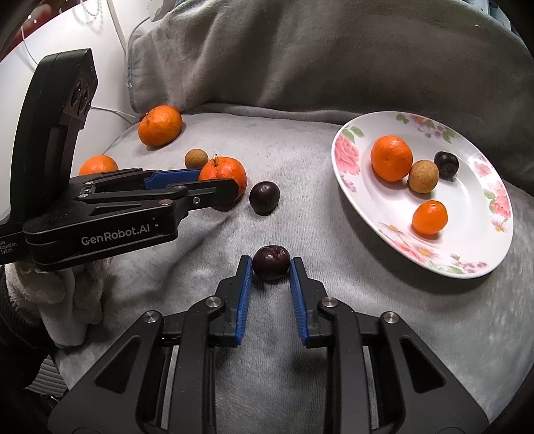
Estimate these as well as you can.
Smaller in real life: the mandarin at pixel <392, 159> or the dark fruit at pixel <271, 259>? dark fruit
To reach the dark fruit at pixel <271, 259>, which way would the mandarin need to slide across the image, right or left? left
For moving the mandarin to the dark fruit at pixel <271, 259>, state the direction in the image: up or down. down
